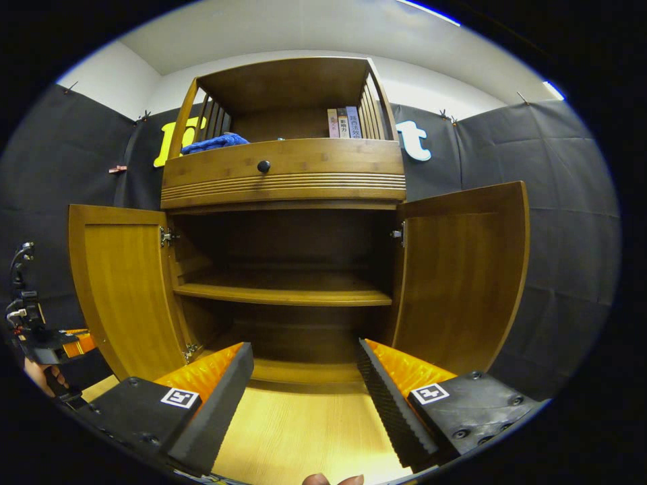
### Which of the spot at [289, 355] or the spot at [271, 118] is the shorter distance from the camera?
The spot at [289, 355] is closer.

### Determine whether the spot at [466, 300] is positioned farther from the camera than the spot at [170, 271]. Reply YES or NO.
NO

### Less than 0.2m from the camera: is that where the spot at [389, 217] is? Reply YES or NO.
NO

